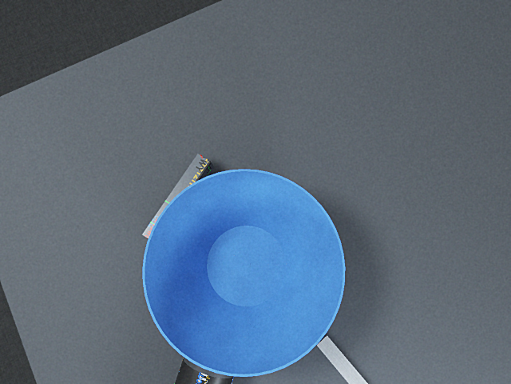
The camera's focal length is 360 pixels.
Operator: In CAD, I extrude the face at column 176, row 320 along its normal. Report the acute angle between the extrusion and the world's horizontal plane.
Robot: roughly 21 deg
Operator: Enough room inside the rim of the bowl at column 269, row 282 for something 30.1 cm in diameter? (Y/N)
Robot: N
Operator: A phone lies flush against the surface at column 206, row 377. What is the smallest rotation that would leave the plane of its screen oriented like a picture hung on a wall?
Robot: roughly 86 deg
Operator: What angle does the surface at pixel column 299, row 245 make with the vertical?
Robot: roughly 32 deg
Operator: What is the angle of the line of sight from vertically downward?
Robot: roughly 10 deg
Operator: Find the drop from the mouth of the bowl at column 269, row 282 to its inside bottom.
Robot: roughly 10.7 cm
